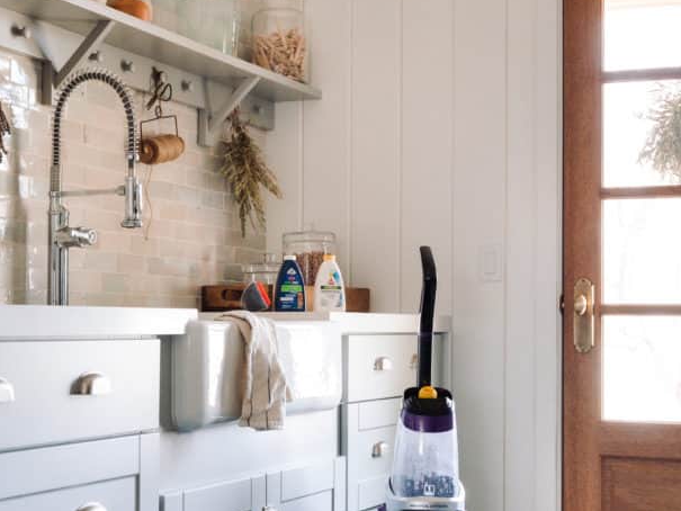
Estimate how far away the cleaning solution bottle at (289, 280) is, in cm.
340.4
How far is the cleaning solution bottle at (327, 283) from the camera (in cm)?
352.7
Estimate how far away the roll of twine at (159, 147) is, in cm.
339.5
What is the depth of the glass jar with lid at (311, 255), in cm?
398.2
